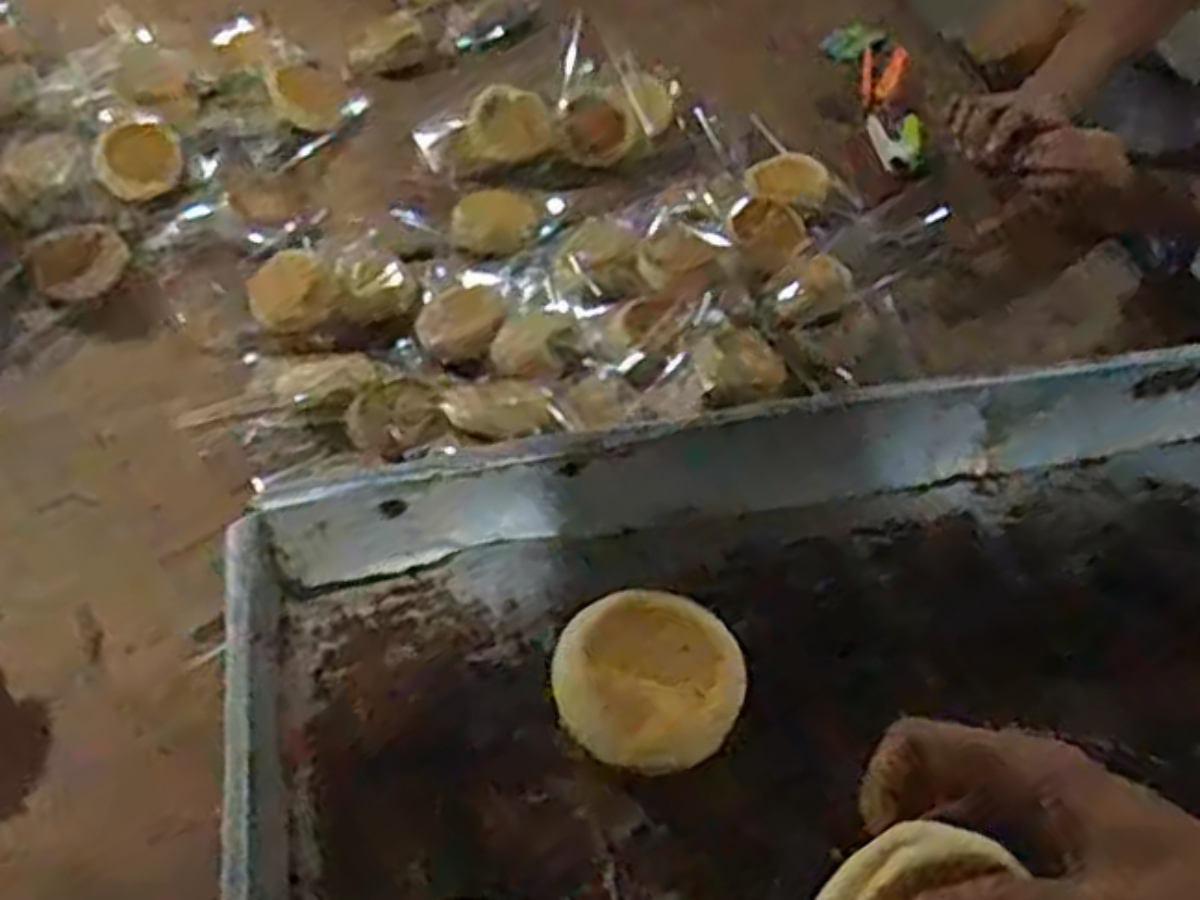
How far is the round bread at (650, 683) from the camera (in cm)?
51.0
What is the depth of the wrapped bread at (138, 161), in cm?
117.8
